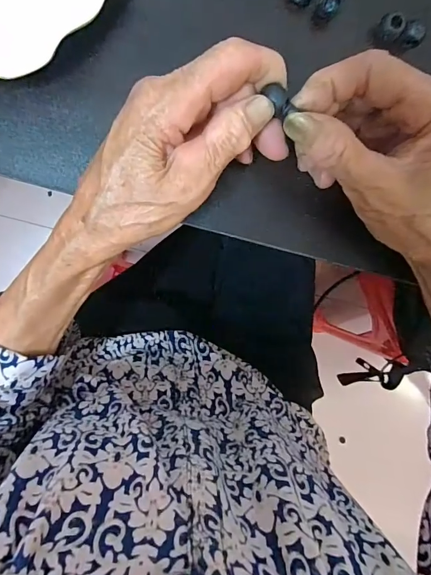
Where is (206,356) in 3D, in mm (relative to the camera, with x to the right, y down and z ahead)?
(-10, 63, 365)

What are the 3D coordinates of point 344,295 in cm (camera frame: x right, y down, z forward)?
(32.3, 1.4, 98.6)

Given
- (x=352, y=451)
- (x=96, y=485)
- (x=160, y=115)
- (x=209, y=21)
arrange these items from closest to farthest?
(x=160, y=115) → (x=96, y=485) → (x=209, y=21) → (x=352, y=451)

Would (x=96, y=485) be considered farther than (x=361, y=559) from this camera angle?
No

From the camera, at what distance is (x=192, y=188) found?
17.6 centimetres

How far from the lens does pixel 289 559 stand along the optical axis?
20.2 cm

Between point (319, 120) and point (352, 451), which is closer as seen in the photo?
point (319, 120)

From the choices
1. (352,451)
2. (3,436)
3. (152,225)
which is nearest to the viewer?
(152,225)

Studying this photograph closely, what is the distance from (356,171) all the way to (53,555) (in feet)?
0.722

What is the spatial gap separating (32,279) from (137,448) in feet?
0.395

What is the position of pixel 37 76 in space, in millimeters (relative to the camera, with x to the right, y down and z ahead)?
(-105, -125, 207)

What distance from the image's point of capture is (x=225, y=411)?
1.126 ft

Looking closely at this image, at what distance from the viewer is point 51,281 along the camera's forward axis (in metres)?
0.208

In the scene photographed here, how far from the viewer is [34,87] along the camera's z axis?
20.9cm

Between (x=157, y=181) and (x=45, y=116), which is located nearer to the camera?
(x=157, y=181)

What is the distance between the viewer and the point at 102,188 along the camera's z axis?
177 mm

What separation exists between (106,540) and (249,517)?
3.45 inches

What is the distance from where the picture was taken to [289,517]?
0.221m

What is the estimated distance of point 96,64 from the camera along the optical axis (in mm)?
222

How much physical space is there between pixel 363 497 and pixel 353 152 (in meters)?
1.081

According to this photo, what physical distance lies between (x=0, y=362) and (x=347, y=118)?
256 mm

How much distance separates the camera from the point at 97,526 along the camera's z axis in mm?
190

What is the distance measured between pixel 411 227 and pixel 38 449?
0.244m
